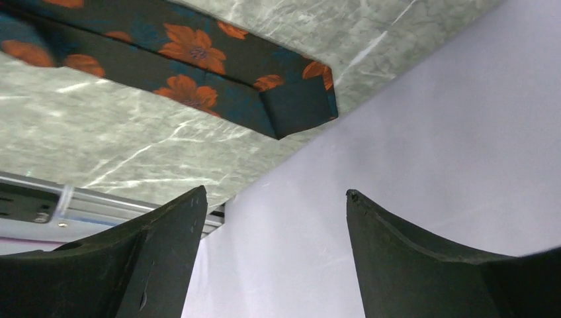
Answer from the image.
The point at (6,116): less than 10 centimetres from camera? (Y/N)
N
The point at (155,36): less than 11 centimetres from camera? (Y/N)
N
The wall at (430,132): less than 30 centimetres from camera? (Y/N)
Y
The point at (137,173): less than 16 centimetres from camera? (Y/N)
N
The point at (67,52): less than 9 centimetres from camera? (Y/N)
N
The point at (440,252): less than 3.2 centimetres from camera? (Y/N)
N
